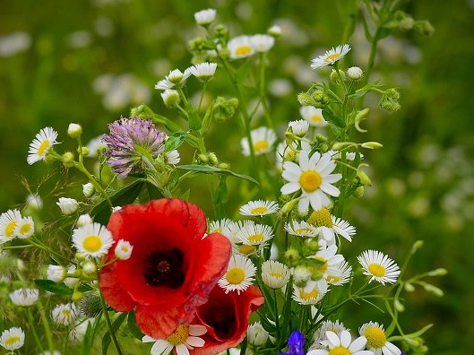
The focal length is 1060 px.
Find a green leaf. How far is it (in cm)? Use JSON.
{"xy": [214, 171], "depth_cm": 49.9}
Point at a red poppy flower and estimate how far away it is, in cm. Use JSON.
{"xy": [164, 264], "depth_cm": 50.2}
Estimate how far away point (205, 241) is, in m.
0.48
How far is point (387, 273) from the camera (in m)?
0.51
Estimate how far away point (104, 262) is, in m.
0.48
